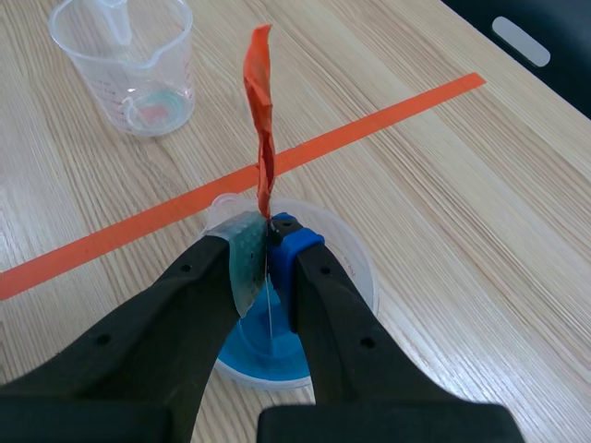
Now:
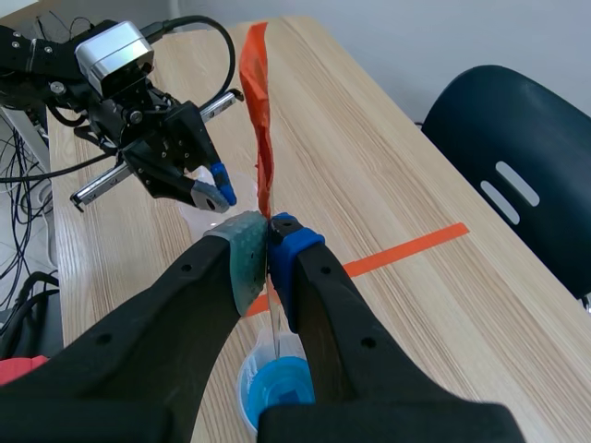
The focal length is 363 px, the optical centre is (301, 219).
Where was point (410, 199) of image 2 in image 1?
[405, 49]
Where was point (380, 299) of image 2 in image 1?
[386, 169]
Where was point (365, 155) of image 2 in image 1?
[338, 1]
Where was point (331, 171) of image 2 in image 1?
[295, 21]
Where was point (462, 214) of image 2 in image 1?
[473, 63]
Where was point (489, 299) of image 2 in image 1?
[525, 158]
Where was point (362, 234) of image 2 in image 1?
[348, 93]
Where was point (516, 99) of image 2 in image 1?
out of view
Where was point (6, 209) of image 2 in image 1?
out of view
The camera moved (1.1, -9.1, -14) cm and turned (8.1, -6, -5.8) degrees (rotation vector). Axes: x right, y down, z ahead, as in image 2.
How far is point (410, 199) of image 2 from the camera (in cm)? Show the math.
Match in image 1: (405, 49)
Lens distortion: small
With the camera's turn undone = (405, 49) rotated by (-8.1, 6, 5.8) degrees = (455, 116)
Shift in y = 116 - 199 = -83 px
Pixels from centre = 116 - 219 = -103 px
Depth = (focal length * move down - pixels from centre * move ahead) / shift = (363 * (-9.1) - (-103) * (-14)) / (-83) = (-3303.3 - 1442) / (-83) = -4745.3 / (-83) = 57.2 cm
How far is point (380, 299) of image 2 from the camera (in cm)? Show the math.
Match in image 1: (386, 169)
Lens distortion: small
With the camera's turn undone = (386, 169) rotated by (-8.1, 6, 5.8) degrees = (429, 231)
Shift in y = 231 - 299 = -68 px
Pixels from centre = 231 - 219 = 12 px
Depth = (focal length * move down - pixels from centre * move ahead) / shift = (363 * (-9.1) - 12 * (-14)) / (-68) = (-3303.3 - (-168)) / (-68) = -3135.3 / (-68) = 46.1 cm
